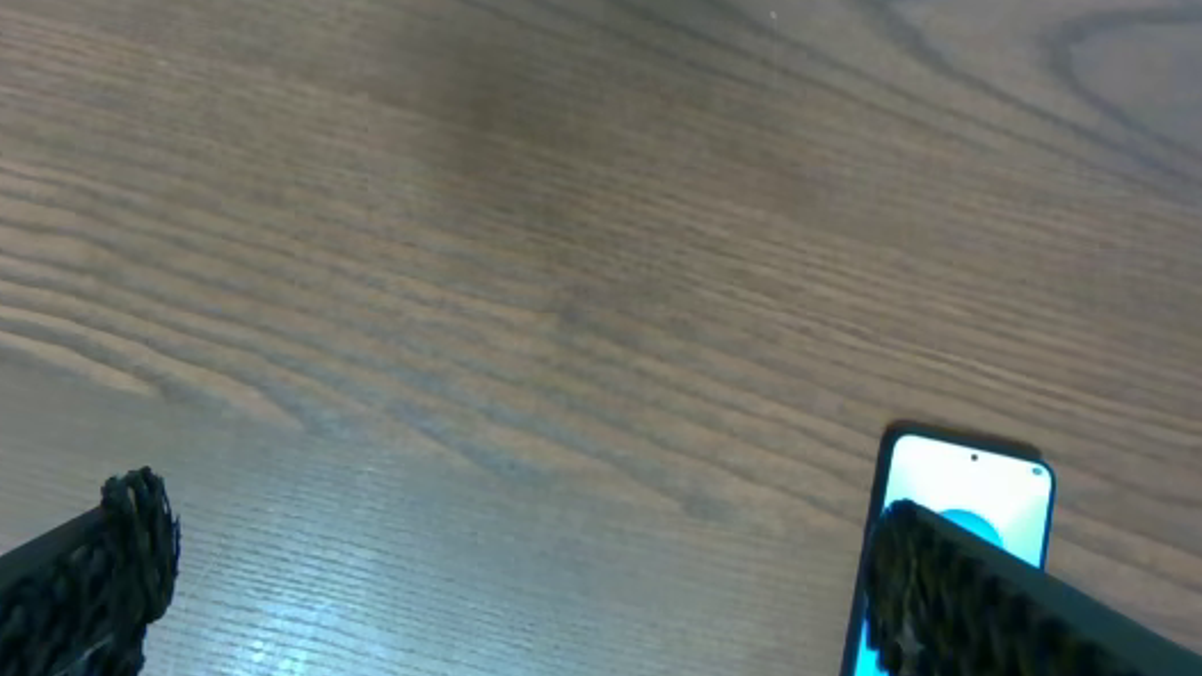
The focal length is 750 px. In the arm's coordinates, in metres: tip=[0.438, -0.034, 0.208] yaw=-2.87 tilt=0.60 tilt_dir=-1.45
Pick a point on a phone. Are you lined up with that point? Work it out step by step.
Phone: at (974, 476)
Going straight down, the gripper lands at: (462, 437)
Gap right in the picture ~ 0.220 m
Gap up in the picture ~ -0.016 m
Picture right, in the arm's axes = (cos(yaw), sin(yaw)) = (cos(-2.87), sin(-2.87)) = (-0.963, -0.268)
Picture up, in the arm's axes = (-sin(yaw), cos(yaw)) = (0.268, -0.963)
Move = gap right * picture right + gap up * picture up = 0.220 * (-0.963, -0.268) + (-0.016) * (0.268, -0.963) = (-0.216, -0.044) m
Target = tip + move = (0.438, -0.034) + (-0.216, -0.044) = (0.222, -0.078) m
Length of the move = sqrt((-0.216)**2 + (-0.044)**2) = 0.220 m
Lined up (within 0.02 m)? 0.220 >= 0.02, so no
